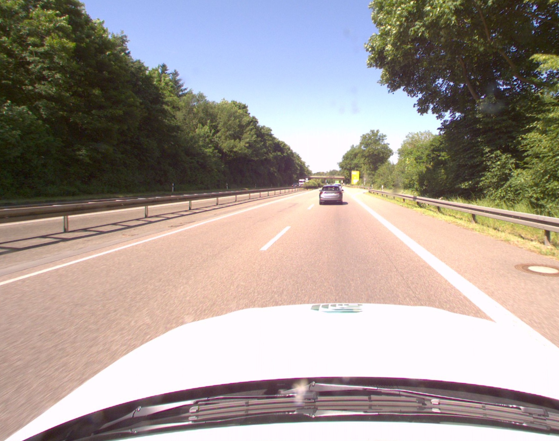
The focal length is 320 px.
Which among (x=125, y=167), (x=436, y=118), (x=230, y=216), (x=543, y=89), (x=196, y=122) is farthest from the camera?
(x=196, y=122)

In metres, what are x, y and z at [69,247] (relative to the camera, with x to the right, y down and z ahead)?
(-5.10, 0.60, 9.11)

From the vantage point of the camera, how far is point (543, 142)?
26.9 ft

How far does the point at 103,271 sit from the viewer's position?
6.56 meters

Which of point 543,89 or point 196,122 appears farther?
point 196,122

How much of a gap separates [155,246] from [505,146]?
13741 mm

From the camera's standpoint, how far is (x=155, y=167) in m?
45.6

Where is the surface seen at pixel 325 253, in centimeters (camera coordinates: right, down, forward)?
(106, 71, 709)

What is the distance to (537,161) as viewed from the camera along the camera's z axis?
7.99 m

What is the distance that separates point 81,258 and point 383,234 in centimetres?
737

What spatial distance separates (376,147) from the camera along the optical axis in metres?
62.8

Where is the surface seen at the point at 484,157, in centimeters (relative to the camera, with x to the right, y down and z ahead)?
(910, -270, 1268)

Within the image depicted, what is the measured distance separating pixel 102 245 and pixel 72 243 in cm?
78

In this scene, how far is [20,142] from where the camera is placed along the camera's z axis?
25829mm

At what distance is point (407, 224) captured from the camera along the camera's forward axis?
449 inches

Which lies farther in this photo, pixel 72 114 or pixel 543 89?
pixel 72 114

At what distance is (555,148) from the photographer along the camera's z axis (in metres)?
7.69

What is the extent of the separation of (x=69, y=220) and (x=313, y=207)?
42.4ft

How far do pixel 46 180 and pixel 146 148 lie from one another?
12784 millimetres

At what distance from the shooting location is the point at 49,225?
11586 millimetres

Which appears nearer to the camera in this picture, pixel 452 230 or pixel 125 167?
pixel 452 230

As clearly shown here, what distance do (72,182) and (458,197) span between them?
32.5 meters

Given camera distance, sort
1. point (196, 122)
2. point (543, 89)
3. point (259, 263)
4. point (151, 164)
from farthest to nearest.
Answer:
point (196, 122)
point (151, 164)
point (543, 89)
point (259, 263)
